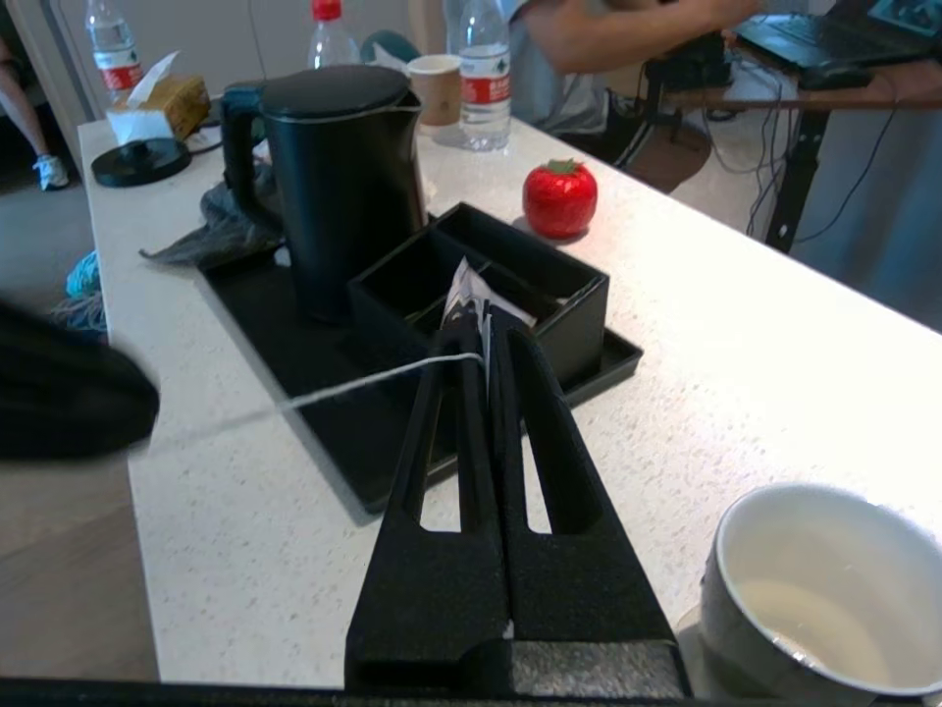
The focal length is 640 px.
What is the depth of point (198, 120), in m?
0.98
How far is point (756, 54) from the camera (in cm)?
122.9
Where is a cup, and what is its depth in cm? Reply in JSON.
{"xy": [434, 70], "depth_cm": 85.1}
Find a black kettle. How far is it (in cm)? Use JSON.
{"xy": [338, 111], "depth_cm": 44.8}
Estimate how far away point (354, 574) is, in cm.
37.2
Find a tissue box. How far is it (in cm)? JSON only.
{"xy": [168, 116], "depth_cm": 91.8}
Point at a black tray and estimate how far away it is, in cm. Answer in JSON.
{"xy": [316, 354], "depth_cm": 52.9}
